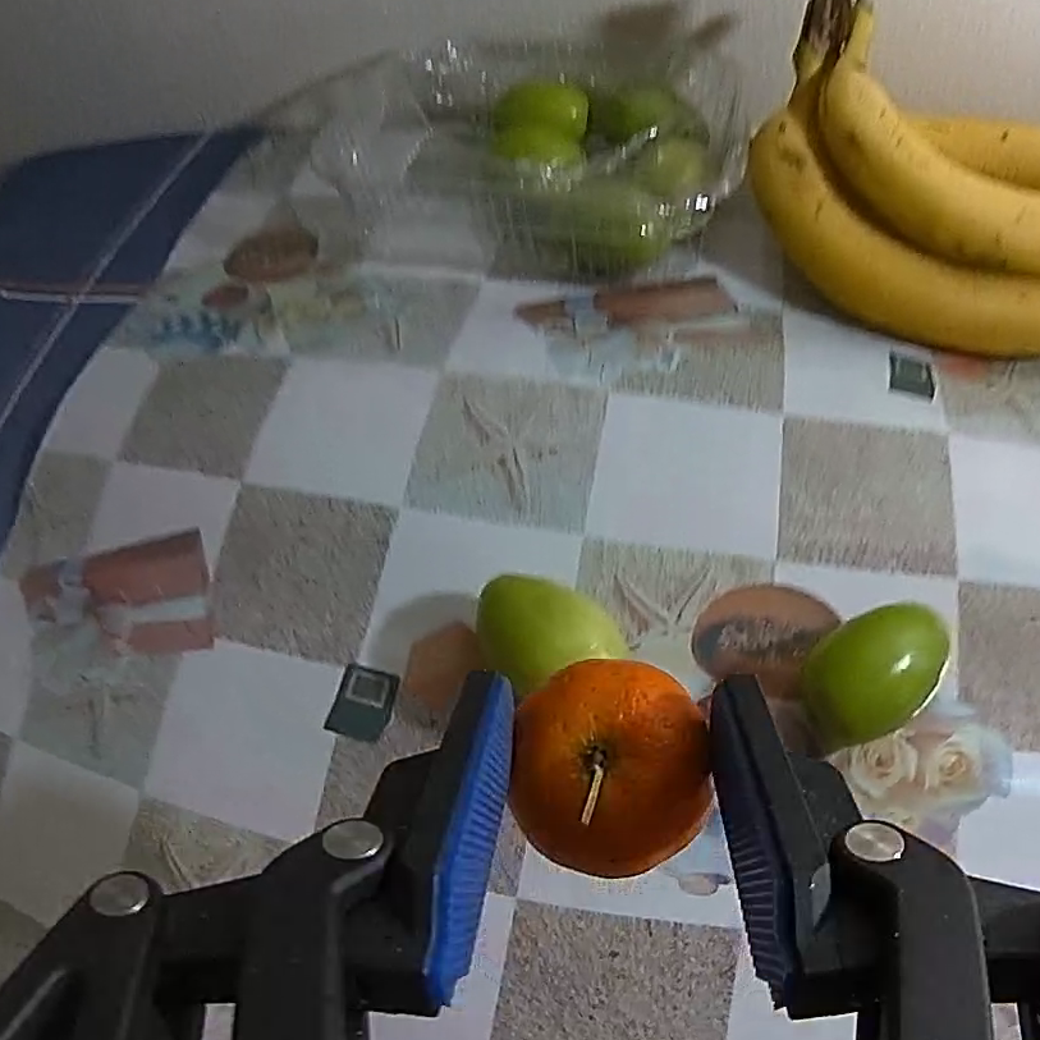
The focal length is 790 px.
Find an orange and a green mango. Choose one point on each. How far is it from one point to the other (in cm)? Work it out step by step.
Orange: at (613, 742), depth ≈ 11.0 cm
Green mango: at (535, 626), depth ≈ 21.6 cm
Difference in the image plane ≈ 2.0 cm
Depth difference = 21.6 - 11.0 = 10.6 cm
Total distance = √(difference in the image plane² + depth difference²) = √(2.0² + 10.6²) = 10.8 cm
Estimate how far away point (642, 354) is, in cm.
30.9
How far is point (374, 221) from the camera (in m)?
0.36
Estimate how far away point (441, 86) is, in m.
0.37
